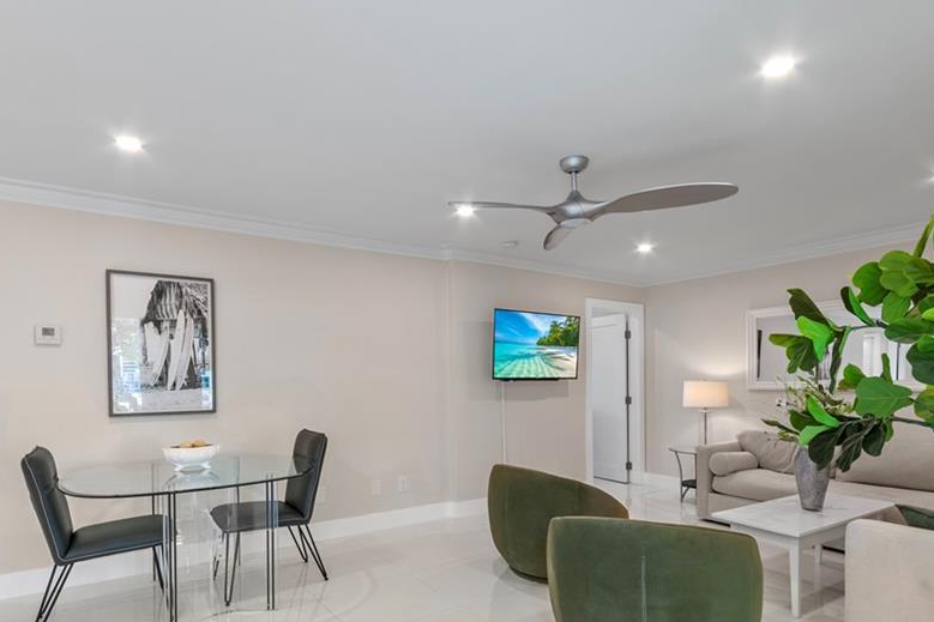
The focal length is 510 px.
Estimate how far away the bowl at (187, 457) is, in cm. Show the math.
Edge pixels: (164, 455), (217, 452)
Physical size ≈ 33.1 cm
Size in pixels = √((217 - 164)² + (455 - 452)²) = 53 px
Distance from the camera = focal length · physical size / size in pixels = 510 · 33.1 / 53 = 318.5 cm
